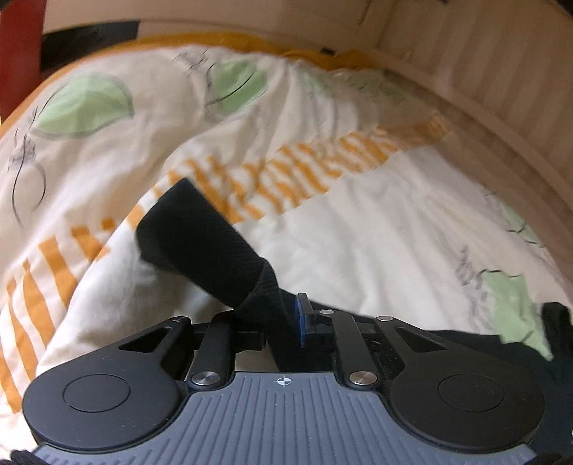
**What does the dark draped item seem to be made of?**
It seems to be made of soft fabric.

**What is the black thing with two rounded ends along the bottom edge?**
It looks like the robot's gripper.

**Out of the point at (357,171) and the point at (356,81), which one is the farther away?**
point at (356,81)

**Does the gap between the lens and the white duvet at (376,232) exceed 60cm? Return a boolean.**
False

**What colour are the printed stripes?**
The printed stripes are orange.

